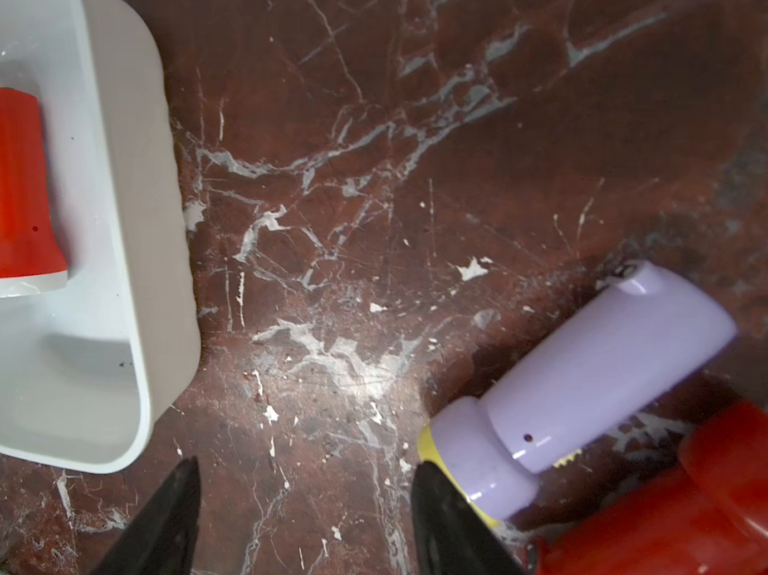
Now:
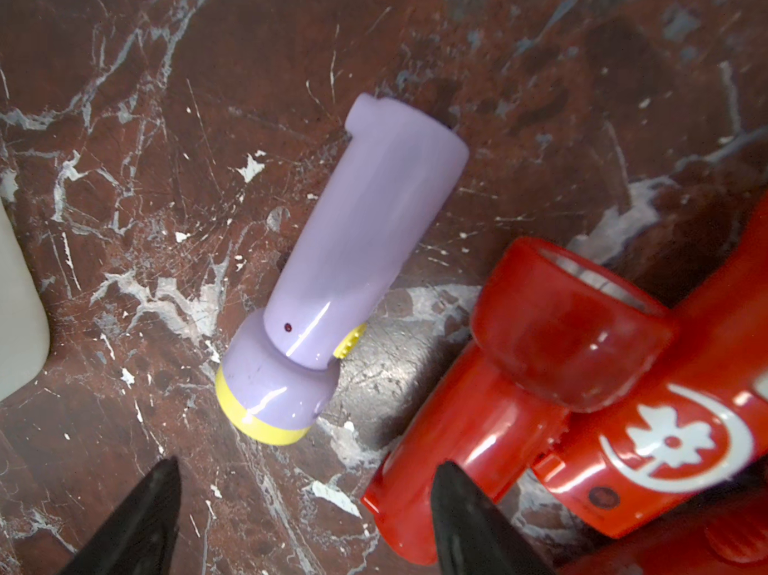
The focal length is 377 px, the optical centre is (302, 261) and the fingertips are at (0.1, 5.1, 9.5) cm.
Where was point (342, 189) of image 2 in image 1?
[616, 336]
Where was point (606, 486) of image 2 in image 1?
out of view
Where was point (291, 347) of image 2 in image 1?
[520, 452]
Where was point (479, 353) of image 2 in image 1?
[690, 489]
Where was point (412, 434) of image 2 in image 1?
[591, 534]
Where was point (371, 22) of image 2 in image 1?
[636, 185]
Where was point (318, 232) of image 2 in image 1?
[580, 364]
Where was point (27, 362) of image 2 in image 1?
[179, 383]
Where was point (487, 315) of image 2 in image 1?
[710, 460]
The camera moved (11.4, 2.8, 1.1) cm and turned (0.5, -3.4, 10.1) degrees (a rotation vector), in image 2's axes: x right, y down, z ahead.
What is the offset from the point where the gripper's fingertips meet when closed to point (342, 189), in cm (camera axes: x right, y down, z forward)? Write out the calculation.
Same point in image 1: (616, 336)
Lens distortion: small
Without the rotation = (616, 336) rotated by (-0.5, 3.4, -10.1) degrees = (666, 282)
Shift in x = 666 − 342 = 324 px
Pixels from centre = 666 − 302 = 364 px
Depth = (focal length × move right − pixels from centre × move ahead) ÷ shift = (377 × 11.4 − 364 × 1.1) ÷ 324 = (4297.8 − 400.4) ÷ 324 = 3897.4 ÷ 324 = 12.0 cm
Right of the camera = (x − centre x) × depth ÷ focal length = (342 − 302) × 12.0 ÷ 377 = 1.3 cm
Down from the camera = (y − centre y) × depth ÷ focal length = (189 − 261) × 12.0 ÷ 377 = -2.3 cm
From the fingertips = (right, down, depth) − fingertips = (1.3, -2.3, 12.0) − (0.1, 5.1, 9.5) = (1.2, -7.4, 2.5) cm
Between the fingers? no
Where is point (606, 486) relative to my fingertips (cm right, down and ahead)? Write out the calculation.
Same point in image 1: out of view, so can't triangulate
Depth by eye ≈ 11.9 cm
Right of the camera ≈ 9.7 cm
Down from the camera ≈ 6.6 cm
From the fingertips = (right, down, depth) − fingertips = (9.7, 6.6, 11.9) − (0.1, 5.1, 9.5) = (9.6, 1.5, 2.4) cm
Between the fingers? no
